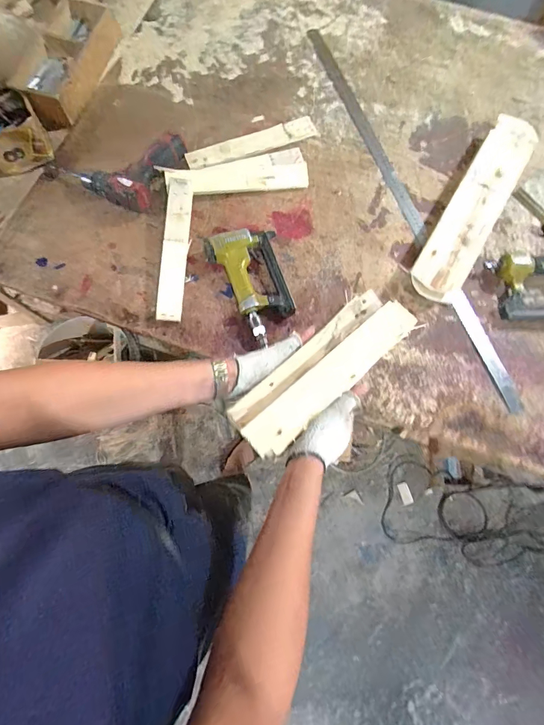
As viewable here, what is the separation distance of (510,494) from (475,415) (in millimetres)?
875

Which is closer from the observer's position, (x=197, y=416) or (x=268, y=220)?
(x=268, y=220)

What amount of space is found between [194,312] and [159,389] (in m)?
0.270

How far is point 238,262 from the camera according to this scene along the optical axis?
0.674 m

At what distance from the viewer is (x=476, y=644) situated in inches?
45.08

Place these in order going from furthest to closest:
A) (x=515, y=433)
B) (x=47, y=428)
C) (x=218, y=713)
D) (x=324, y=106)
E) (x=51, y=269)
(x=324, y=106), (x=51, y=269), (x=515, y=433), (x=47, y=428), (x=218, y=713)

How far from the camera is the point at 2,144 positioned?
71.9 centimetres

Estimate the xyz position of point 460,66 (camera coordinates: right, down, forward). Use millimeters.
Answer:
(418, -658, 804)

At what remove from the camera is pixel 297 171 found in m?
0.737

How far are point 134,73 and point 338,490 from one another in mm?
1327

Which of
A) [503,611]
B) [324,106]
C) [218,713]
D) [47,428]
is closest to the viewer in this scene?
[218,713]

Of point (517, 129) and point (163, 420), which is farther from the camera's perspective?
point (163, 420)

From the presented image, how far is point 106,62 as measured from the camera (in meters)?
0.781

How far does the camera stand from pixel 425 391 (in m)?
0.648

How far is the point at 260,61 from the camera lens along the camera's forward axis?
32.64 inches

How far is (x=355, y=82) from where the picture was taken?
31.30 inches

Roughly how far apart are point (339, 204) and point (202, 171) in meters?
0.284

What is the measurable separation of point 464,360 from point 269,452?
421 mm

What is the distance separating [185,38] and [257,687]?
1.181 meters

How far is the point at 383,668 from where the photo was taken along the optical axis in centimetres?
113.3

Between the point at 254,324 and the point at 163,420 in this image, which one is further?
the point at 163,420

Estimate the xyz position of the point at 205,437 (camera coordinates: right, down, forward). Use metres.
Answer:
(-0.244, 0.274, 1.327)

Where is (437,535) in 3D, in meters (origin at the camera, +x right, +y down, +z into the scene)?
(0.565, 0.592, 1.240)
